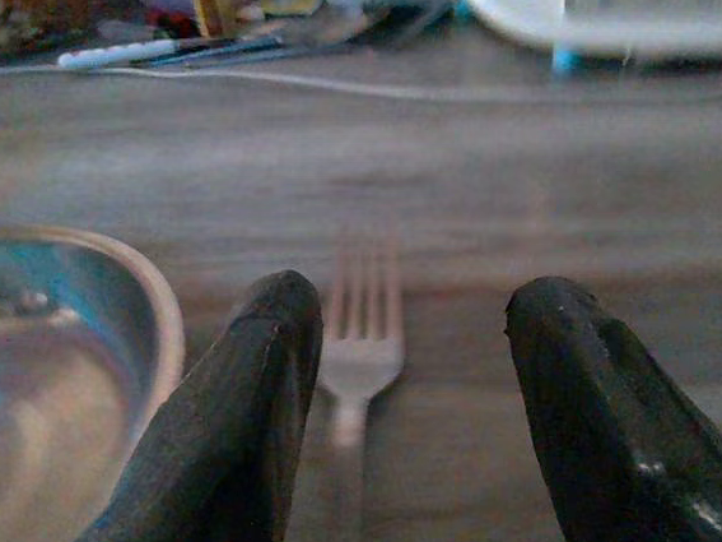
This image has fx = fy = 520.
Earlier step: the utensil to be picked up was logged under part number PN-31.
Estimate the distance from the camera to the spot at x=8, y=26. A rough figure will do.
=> 16 inches.
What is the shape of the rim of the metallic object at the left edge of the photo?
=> Curved, apparently round
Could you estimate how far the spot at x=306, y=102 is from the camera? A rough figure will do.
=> 11 inches.
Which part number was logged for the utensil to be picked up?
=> The utensil was logged under part number PN-31.
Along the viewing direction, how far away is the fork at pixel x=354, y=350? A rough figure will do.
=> 6 inches.
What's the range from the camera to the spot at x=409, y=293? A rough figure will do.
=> 6 inches.
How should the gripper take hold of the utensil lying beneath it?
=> The gripper should close gently on the sides of the handle, keeping clear of the metal vessel on the left.
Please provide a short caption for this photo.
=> Gripper poised above a tabletop fork
